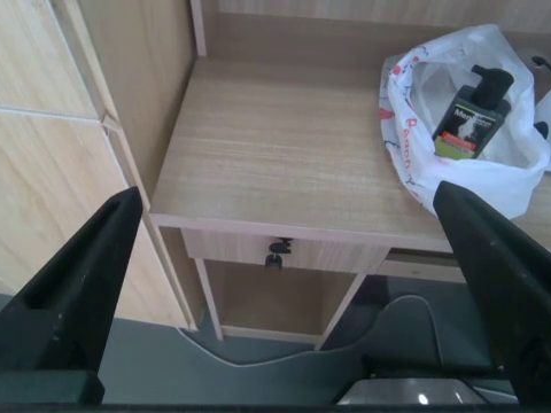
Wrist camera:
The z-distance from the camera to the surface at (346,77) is 25.2 inches.
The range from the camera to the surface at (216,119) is 22.1 inches.
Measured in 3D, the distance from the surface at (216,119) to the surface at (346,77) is 9.1 inches.
